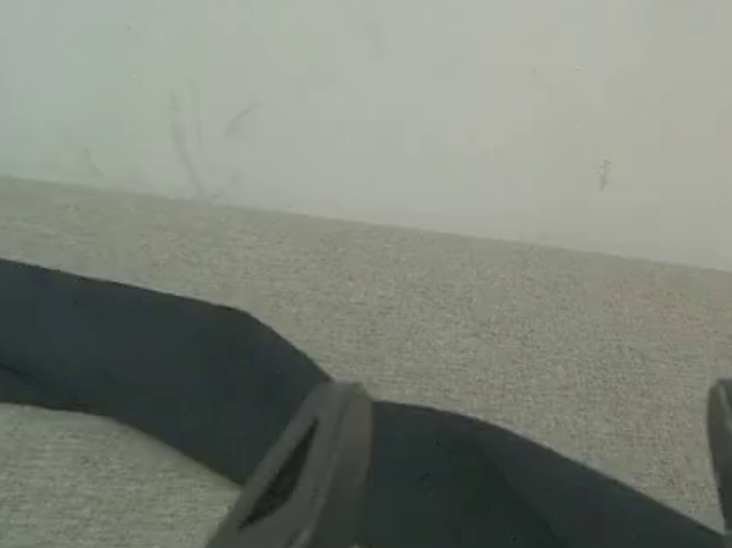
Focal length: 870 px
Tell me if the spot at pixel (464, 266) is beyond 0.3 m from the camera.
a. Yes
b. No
a

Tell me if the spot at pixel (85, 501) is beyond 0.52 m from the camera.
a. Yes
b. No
b

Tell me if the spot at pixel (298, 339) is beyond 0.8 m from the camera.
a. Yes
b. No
b

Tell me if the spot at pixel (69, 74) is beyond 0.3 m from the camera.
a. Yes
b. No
a

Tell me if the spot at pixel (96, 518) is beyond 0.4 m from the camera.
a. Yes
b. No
b

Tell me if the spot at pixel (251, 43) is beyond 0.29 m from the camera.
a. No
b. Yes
b

